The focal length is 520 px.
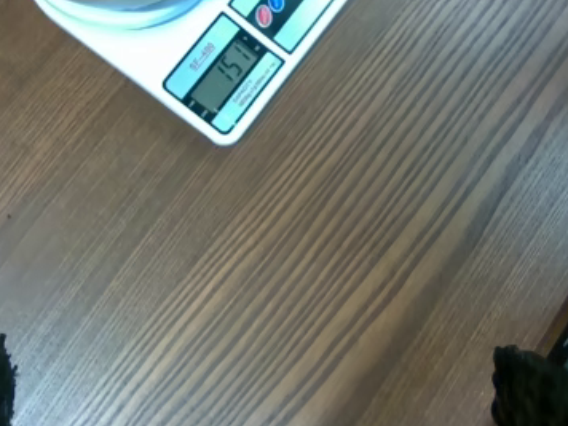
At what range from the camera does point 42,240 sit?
0.340 meters

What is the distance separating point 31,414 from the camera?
33.0 cm

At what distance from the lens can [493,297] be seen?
1.201 ft

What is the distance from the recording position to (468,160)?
374mm

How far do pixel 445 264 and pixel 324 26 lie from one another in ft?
0.608

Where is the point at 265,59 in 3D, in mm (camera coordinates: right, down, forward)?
(-13, -104, 348)

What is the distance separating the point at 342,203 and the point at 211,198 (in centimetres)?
9.0

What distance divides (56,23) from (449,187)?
302mm

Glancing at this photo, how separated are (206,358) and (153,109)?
173 millimetres

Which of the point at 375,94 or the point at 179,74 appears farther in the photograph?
the point at 375,94

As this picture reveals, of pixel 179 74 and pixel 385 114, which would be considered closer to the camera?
pixel 179 74

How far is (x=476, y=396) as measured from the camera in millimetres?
359

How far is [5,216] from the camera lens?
0.339 metres

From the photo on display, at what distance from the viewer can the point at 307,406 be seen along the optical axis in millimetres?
347

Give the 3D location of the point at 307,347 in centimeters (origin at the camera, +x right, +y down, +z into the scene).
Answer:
(1.5, 8.9, 35.1)

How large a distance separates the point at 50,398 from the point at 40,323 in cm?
4.8

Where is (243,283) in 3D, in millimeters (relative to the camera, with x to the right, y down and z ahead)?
(-28, 47, 350)

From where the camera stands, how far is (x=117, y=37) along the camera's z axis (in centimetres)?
33.3

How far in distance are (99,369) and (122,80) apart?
0.641ft

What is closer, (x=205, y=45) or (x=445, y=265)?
(x=205, y=45)

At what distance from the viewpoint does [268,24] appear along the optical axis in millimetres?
349
